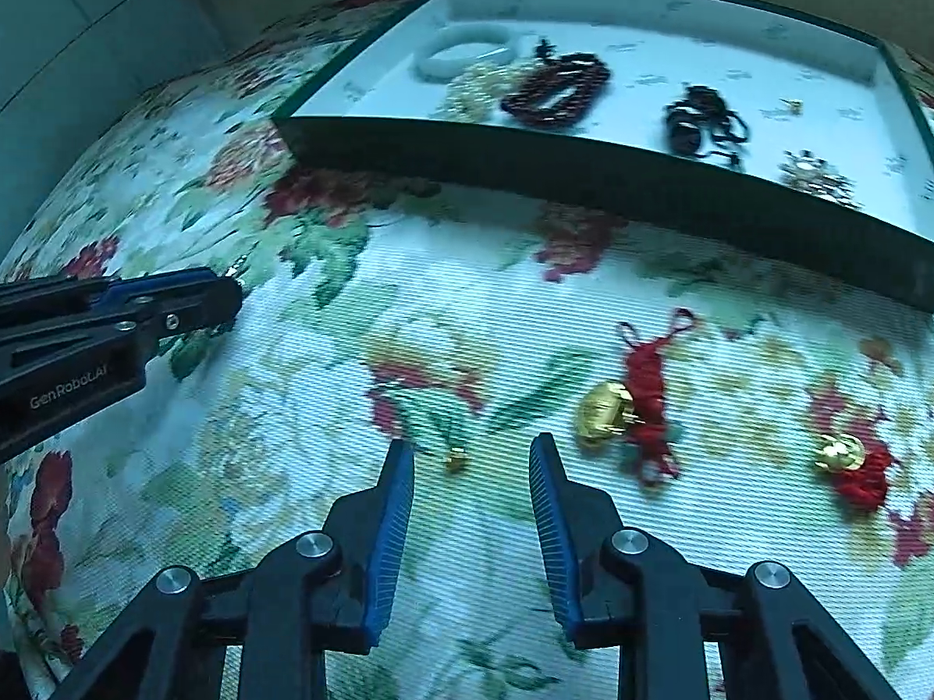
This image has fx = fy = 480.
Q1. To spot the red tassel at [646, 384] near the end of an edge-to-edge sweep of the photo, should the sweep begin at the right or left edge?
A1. Left

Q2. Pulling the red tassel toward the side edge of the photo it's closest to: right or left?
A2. Right

